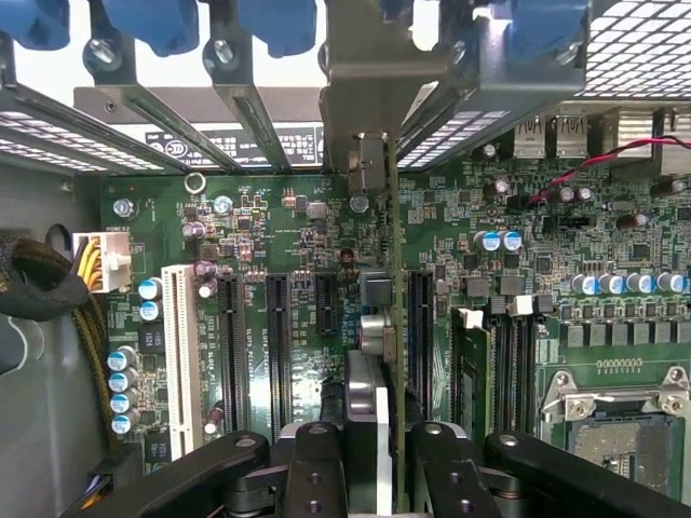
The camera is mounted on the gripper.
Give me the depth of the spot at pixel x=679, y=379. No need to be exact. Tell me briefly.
The spot at pixel x=679, y=379 sits about 198 millimeters away.

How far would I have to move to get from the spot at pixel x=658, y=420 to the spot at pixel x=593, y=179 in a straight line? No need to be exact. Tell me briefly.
That's roughly 117 millimeters.

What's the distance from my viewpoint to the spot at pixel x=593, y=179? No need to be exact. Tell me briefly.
Roughly 189 millimeters from the viewpoint.

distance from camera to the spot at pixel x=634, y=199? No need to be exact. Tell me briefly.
191 millimeters, roughly.

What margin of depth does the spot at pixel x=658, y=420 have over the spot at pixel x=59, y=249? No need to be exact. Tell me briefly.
31 millimeters behind.

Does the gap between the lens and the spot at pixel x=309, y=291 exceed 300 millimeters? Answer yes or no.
No.

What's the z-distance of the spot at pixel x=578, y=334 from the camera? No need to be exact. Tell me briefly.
Approximately 188 millimeters.

